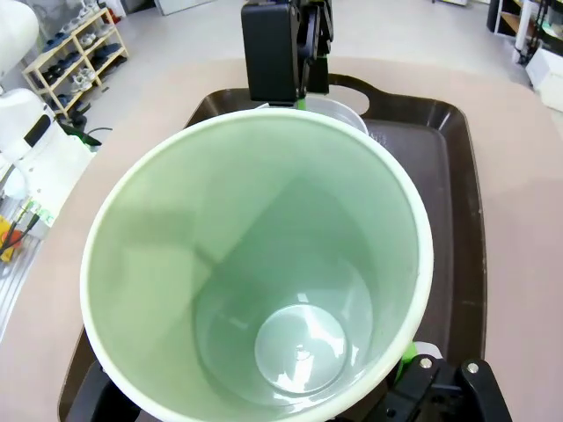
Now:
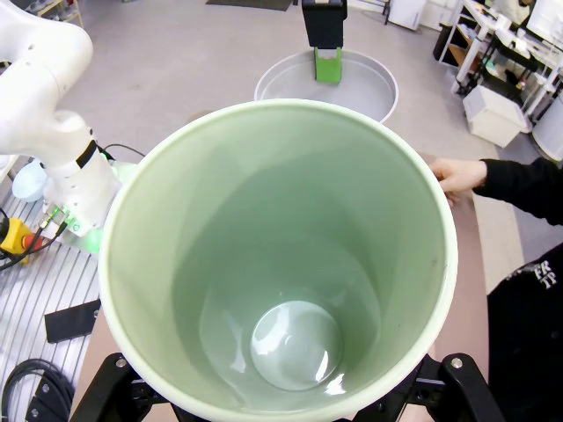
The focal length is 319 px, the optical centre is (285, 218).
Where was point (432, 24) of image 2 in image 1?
out of view
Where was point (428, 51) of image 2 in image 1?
[482, 24]
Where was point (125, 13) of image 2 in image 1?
[166, 26]
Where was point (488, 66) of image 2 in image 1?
[545, 27]
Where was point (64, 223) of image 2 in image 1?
[36, 216]
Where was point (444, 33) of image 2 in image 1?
[494, 2]
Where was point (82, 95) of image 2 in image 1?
[124, 106]
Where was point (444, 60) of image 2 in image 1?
[500, 30]
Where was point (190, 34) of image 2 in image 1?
[231, 36]
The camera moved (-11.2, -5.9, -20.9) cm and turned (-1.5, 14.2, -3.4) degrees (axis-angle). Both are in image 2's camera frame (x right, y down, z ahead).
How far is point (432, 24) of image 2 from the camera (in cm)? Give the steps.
Match in image 1: out of view, so can't triangulate
Depth by eye ~ 291.7 cm
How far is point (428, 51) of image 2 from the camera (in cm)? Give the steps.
Match in image 1: (482, 24)
Lens distortion: too large to triangulate
Depth by eye ~ 266.5 cm
